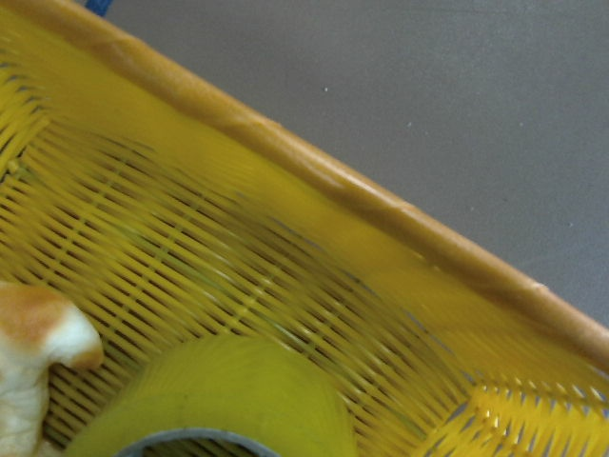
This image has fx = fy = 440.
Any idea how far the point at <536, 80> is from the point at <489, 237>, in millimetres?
roughly 68 mm

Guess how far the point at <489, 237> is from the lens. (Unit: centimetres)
That's 19 cm.

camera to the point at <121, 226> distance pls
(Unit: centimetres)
Looks like 18 cm.

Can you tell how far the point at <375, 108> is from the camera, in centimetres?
I'd say 19 cm.

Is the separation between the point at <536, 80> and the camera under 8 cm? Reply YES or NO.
NO

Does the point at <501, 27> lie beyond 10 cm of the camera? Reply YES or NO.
YES

